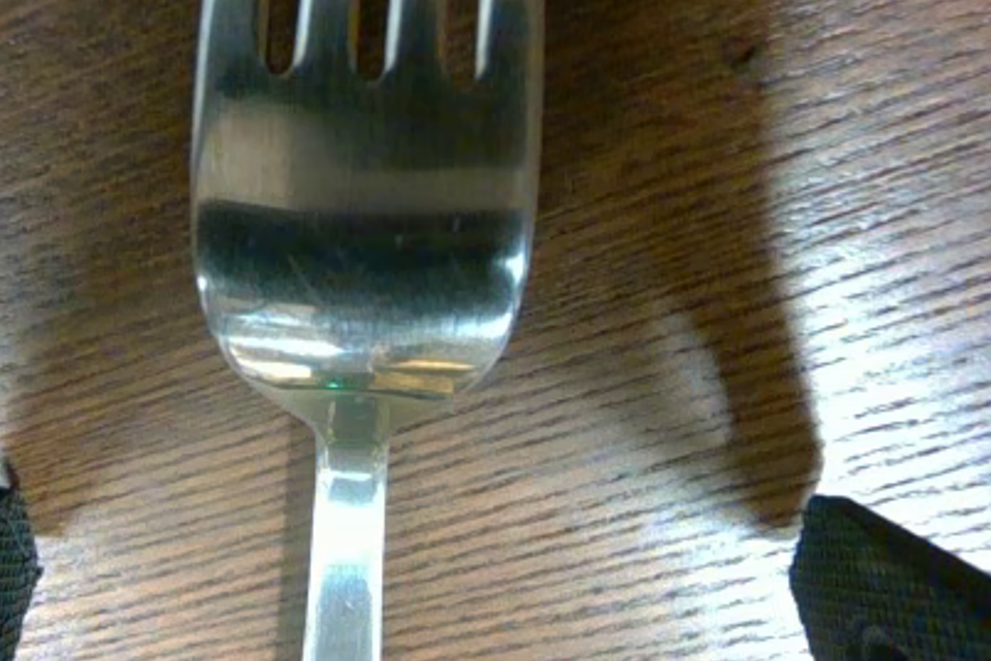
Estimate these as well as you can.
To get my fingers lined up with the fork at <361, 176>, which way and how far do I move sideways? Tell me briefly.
Just about 0.3 centimetres to the left.

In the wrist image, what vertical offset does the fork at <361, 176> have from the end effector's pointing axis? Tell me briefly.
Looks like 4.9 centimetres up.

